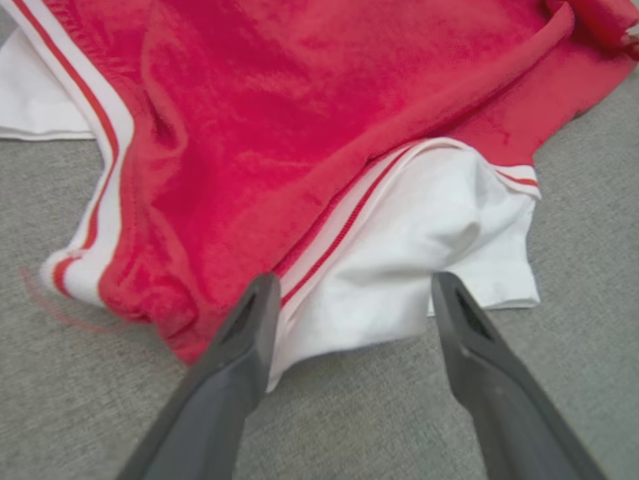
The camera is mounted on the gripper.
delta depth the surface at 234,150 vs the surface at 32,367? 4.0 cm.
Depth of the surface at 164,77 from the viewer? 16.0 cm.
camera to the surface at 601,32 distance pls 23.5 cm.
